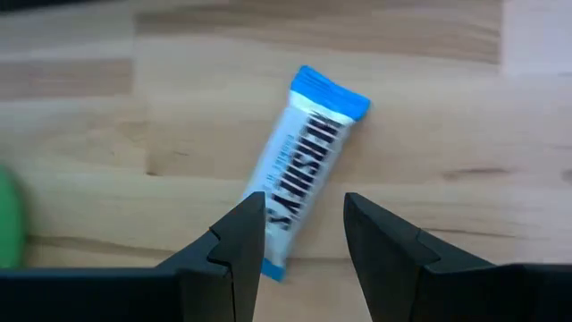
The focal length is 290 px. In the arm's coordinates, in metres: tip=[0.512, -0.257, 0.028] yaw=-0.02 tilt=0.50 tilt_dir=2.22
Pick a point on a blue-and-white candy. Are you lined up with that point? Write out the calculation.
Blue-and-white candy: at (305, 161)
Where the gripper would land: (324, 202)
Gap right in the picture: about -0.006 m
Gap up in the picture: about 0.018 m
Picture right, in the arm's axes = (cos(yaw), sin(yaw)) = (cos(-0.02), sin(-0.02)) = (1.000, -0.020)
Picture up, in the arm's axes = (-sin(yaw), cos(yaw)) = (0.020, 1.000)
Move = gap right * picture right + gap up * picture up = -0.006 * (1.000, -0.020) + 0.018 * (0.020, 1.000) = (-0.006, 0.018) m
Goal = tip + move = (0.512, -0.257) + (-0.006, 0.018) = (0.506, -0.239) m
Distance to move = sqrt((-0.006)^2 + 0.018^2) = 0.019 m
Lined up (within 0.02 m)? 0.019 < 0.02, so yes
